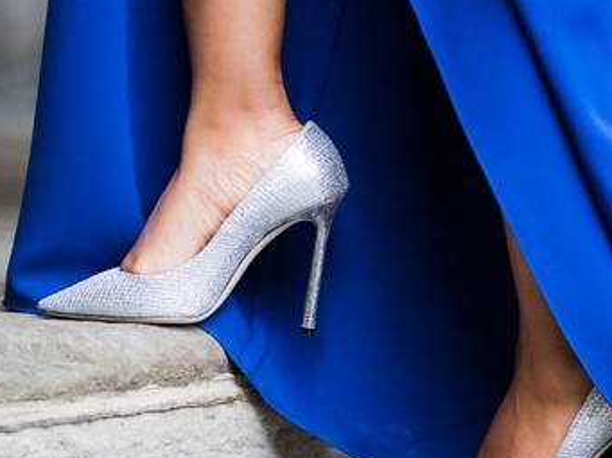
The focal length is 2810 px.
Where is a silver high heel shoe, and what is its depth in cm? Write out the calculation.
Pixel: (228, 248)
Edges: (45, 313), (347, 176)
Span in the image = √((347 - 45)² + (313 - 176)²) = 332 px
Actual span ≈ 22.3 cm
Distance = focal length × actual span / span in the image = 2810 × 22.3 / 332 = 188.7 cm
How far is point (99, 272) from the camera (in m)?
1.97
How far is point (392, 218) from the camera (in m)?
1.96
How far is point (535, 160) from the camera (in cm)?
179.0
